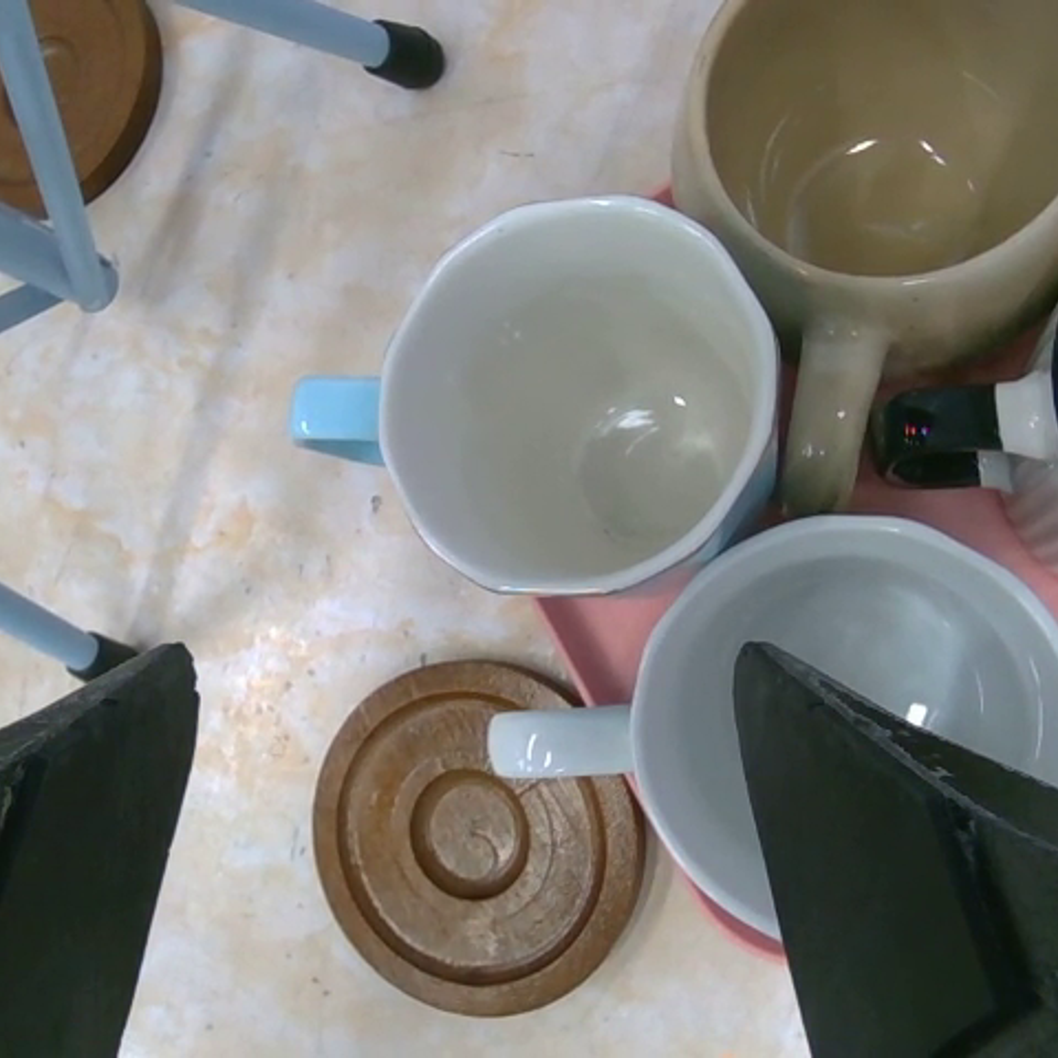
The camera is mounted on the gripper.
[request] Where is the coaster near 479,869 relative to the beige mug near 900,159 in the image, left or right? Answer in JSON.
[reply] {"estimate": "left"}
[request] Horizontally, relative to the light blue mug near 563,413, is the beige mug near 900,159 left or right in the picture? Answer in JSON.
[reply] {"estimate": "right"}
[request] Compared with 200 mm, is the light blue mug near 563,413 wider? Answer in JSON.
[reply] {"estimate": false}
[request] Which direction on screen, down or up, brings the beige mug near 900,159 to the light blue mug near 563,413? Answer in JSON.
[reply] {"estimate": "down"}
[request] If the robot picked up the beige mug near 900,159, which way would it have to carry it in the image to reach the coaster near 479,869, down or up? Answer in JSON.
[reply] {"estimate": "down"}
